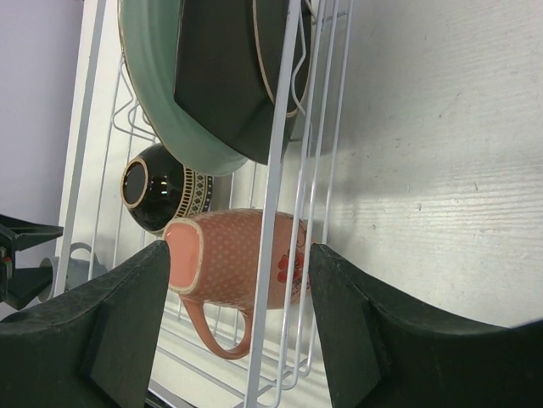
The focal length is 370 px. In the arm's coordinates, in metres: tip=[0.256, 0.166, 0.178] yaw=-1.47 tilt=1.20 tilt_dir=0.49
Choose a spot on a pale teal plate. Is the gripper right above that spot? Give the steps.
Pale teal plate: pixel (157, 21)
Spot straight below the gripper: (403, 256)
Error right in the image ≈ -0.058 m
Error up in the image ≈ 0.128 m
Image right, in the arm's axes = (cos(yaw), sin(yaw)) = (cos(-1.47), sin(-1.47)) = (0.101, -0.995)
Image up, in the arm's axes = (-sin(yaw), cos(yaw)) = (0.995, 0.101)
Move = error right × image right + error up × image up = -0.058 × (0.101, -0.995) + 0.128 × (0.995, 0.101) = (0.122, 0.071) m
Target = tip + move = (0.256, 0.166) + (0.122, 0.071) = (0.378, 0.237) m
Length of the move = √(0.122² + 0.071²) = 0.141 m
Lined up (within 0.02 m)? 0.141 ≥ 0.02, so no
